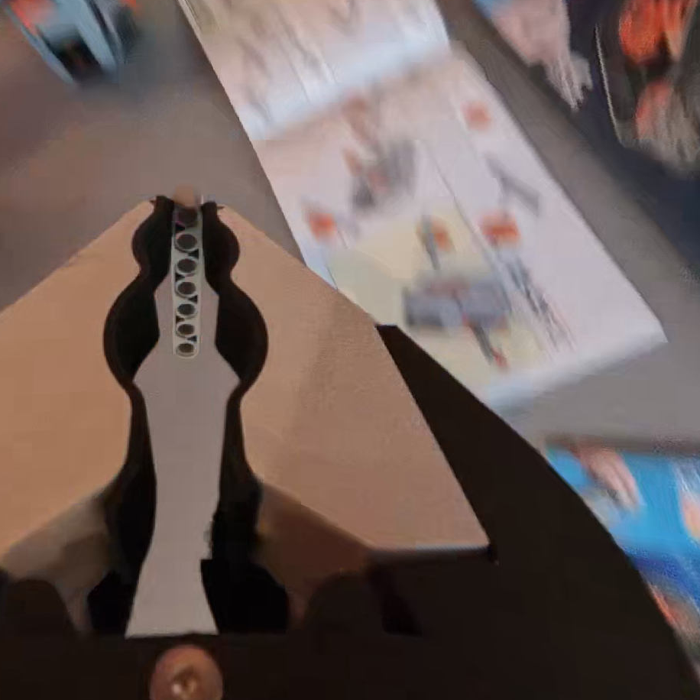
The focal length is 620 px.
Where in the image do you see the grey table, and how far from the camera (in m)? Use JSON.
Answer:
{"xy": [35, 199], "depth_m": 0.354}

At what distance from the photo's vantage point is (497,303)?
0.32m

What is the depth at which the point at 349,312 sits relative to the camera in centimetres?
10.0

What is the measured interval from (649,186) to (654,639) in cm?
26.5

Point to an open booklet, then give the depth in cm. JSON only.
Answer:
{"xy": [400, 159], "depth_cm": 33.2}

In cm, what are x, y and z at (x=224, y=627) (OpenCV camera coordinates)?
(-6.2, 12.5, 30.0)

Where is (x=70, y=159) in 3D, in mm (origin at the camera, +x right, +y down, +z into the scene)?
(-182, -125, 359)

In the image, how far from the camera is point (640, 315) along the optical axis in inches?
12.37

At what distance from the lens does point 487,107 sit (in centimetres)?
33.5

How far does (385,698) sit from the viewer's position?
5.6 centimetres

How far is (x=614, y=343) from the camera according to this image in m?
0.31

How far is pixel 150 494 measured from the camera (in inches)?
11.82

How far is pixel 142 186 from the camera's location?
34.9 cm

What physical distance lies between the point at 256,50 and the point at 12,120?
0.598 feet
